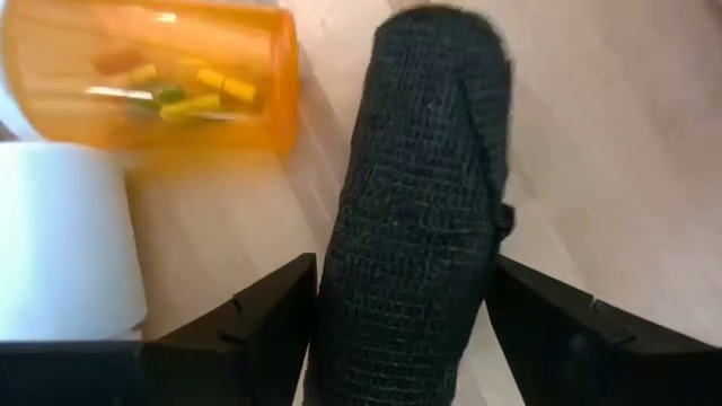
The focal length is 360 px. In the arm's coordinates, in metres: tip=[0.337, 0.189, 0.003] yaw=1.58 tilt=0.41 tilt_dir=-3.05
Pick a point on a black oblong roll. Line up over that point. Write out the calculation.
Black oblong roll: pixel (412, 226)
Going straight down, the gripper lands at: (398, 266)
Gap right in the image ≈ 0.001 m
Gap up in the image ≈ 0.013 m
Image right, in the arm's axes = (cos(yaw), sin(yaw)) = (cos(1.58), sin(1.58)) = (-0.009, 1.000)
Image up, in the arm's axes = (-sin(yaw), cos(yaw)) = (-1.000, -0.009)
Move = gap right · image right + gap up · image up = 0.001 · (-0.009, 1.000) + 0.013 · (-1.000, -0.009) = (-0.013, 0.001) m
Target = tip + move = (0.337, 0.189) + (-0.013, 0.001) = (0.324, 0.190) m
Distance to move = √((-0.013)² + 0.001²) = 0.013 m
Already lined up (within 0.02 m)? 0.013 < 0.02, so yes
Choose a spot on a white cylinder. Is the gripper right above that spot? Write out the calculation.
White cylinder: pixel (62, 244)
Going straight down, the gripper lands at: (398, 266)
Gap right in the image ≈ -0.084 m
Gap up in the image ≈ 0.008 m
Image right, in the arm's axes = (cos(yaw), sin(yaw)) = (cos(1.58), sin(1.58)) = (-0.009, 1.000)
Image up, in the arm's axes = (-sin(yaw), cos(yaw)) = (-1.000, -0.009)
Move = gap right · image right + gap up · image up = -0.084 · (-0.009, 1.000) + 0.008 · (-1.000, -0.009) = (-0.007, -0.084) m
Target = tip + move = (0.337, 0.189) + (-0.007, -0.084) = (0.330, 0.105) m
Distance to move = √((-0.007)² + (-0.084)²) = 0.084 m
Lined up (within 0.02 m)? 0.084 ≥ 0.02, so no
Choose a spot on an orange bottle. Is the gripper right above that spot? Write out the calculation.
Orange bottle: pixel (148, 73)
Going straight down, the gripper lands at: (398, 266)
Gap right in the image ≈ -0.066 m
Gap up in the image ≈ 0.052 m
Image right, in the arm's axes = (cos(yaw), sin(yaw)) = (cos(1.58), sin(1.58)) = (-0.009, 1.000)
Image up, in the arm's axes = (-sin(yaw), cos(yaw)) = (-1.000, -0.009)
Move = gap right · image right + gap up · image up = -0.066 · (-0.009, 1.000) + 0.052 · (-1.000, -0.009) = (-0.051, -0.066) m
Target = tip + move = (0.337, 0.189) + (-0.051, -0.066) = (0.286, 0.123) m
Distance to move = √((-0.051)² + (-0.066)²) = 0.083 m
Lined up (within 0.02 m)? 0.083 ≥ 0.02, so no
